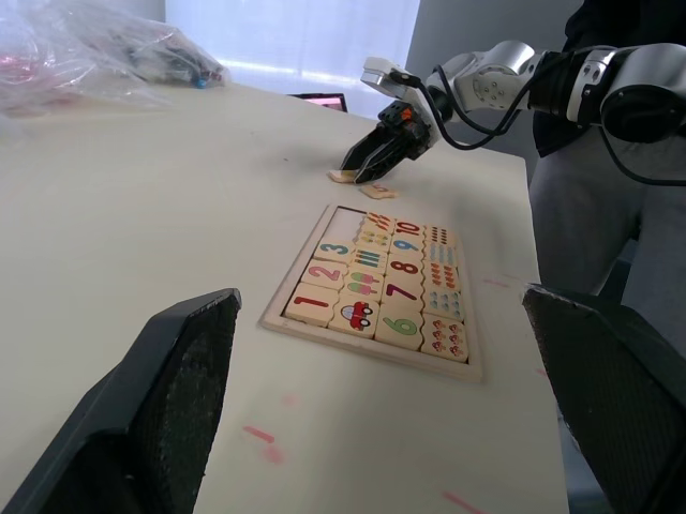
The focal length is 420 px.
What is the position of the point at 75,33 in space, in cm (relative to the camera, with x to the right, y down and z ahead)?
(-37.4, -30.7, 58.2)

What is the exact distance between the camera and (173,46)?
2.453ft

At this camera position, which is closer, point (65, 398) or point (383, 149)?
point (65, 398)

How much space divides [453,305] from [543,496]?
0.130 meters

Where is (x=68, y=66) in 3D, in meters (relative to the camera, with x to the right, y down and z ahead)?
(-0.337, -0.228, 0.510)

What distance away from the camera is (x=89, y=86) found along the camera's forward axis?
534mm

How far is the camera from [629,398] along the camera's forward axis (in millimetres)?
66

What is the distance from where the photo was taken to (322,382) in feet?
0.667

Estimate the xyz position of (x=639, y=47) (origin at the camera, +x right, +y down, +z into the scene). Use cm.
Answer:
(26.1, -18.3, 37.1)

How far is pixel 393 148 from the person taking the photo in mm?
470

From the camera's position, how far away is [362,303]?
26.7cm

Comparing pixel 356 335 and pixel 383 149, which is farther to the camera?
pixel 383 149

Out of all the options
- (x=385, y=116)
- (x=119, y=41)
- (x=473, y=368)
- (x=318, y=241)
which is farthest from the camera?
(x=119, y=41)

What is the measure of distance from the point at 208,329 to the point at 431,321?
202 millimetres

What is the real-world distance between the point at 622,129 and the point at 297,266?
0.315 meters

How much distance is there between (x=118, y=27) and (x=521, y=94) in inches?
25.36

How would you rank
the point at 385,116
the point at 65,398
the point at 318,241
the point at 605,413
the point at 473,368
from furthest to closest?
the point at 385,116
the point at 318,241
the point at 473,368
the point at 65,398
the point at 605,413

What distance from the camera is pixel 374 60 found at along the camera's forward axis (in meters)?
0.446

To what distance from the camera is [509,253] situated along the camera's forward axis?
0.388 m

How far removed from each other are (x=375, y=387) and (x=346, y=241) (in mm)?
152

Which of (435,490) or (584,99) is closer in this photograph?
(435,490)

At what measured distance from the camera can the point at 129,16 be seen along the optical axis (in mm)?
716

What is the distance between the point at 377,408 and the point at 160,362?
0.497ft
